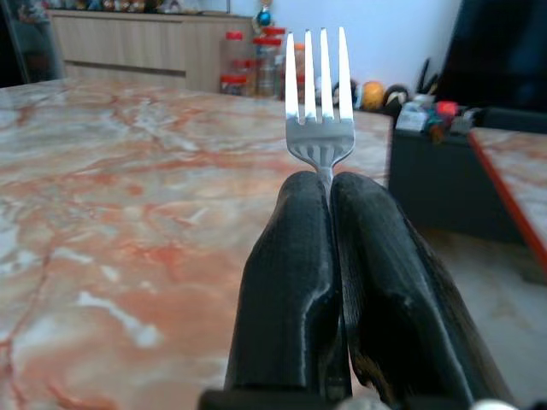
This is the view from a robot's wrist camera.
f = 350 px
**Question:** Tell me the distance from the camera to the spot at pixel <151, 73>.
**Answer:** 119.0 cm

**Question:** Depth estimate for the spot at pixel <114, 328>, please.
**Answer:** 21.8 cm

**Question:** What is the distance between the camera and the spot at pixel <349, 363>?
**Answer:** 7.2 cm

**Question:** What's the depth of the spot at pixel <49, 366> in this frame?
**Answer:** 19.2 cm

**Question:** How far is the spot at pixel <214, 160> from where the picture was taken?
**Answer:** 46.8 cm

**Question:** Work out how far the spot at pixel <102, 342> is from the camera's viewpoint.
**Answer:** 20.8 cm

**Question:** Please estimate how far the spot at pixel <151, 73> lies from the spot at pixel <58, 346>.
**Answer:** 115.4 cm

